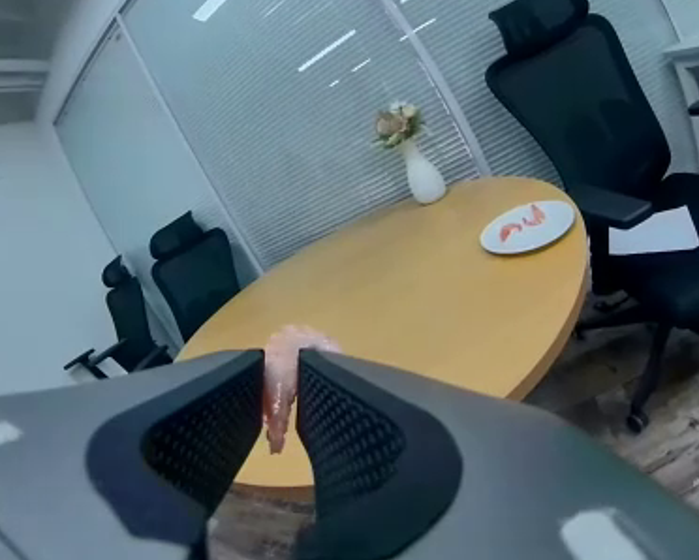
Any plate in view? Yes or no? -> yes
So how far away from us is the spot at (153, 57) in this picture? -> 0.886 m
